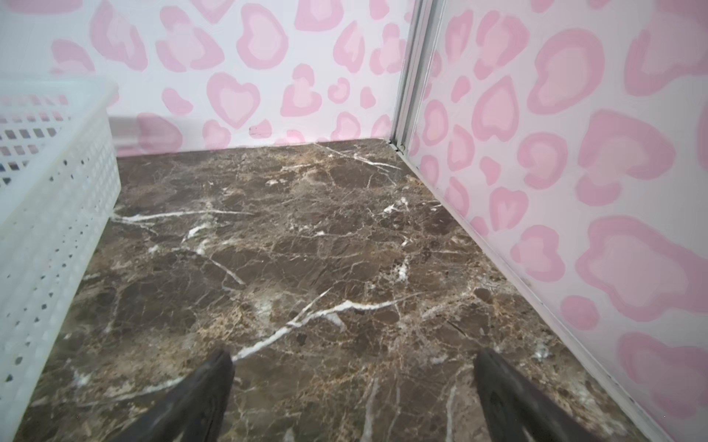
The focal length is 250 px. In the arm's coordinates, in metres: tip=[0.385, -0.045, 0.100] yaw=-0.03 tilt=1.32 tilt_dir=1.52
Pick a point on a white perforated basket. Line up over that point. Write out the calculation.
White perforated basket: pixel (60, 185)
Spot straight below the gripper: (341, 426)
Offset right in the picture ≈ -0.205 m
Offset up in the picture ≈ 0.113 m
Picture right, in the arm's axes = (cos(yaw), sin(yaw)) = (cos(-0.03), sin(-0.03)) = (1.000, -0.030)
Picture up, in the arm's axes = (-sin(yaw), cos(yaw)) = (0.030, 1.000)
Move = offset right · picture right + offset up · picture up = -0.205 · (1.000, -0.030) + 0.113 · (0.030, 1.000) = (-0.202, 0.119) m
Target = tip + move = (0.385, -0.045) + (-0.202, 0.119) = (0.183, 0.074) m
Length of the move = √((-0.202)² + 0.119²) = 0.234 m
Already lined up (within 0.02 m)? 0.234 ≥ 0.02, so no
